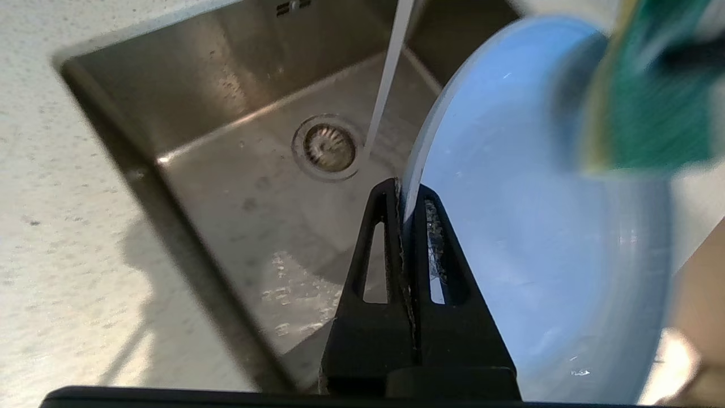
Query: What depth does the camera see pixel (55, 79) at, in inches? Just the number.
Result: 13
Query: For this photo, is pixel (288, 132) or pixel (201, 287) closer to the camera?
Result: pixel (201, 287)
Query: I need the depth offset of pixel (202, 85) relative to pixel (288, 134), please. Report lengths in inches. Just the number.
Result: -5
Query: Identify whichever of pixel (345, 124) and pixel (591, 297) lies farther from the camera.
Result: pixel (345, 124)
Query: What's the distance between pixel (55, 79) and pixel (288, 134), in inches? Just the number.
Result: 11
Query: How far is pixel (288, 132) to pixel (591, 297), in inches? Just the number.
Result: 18
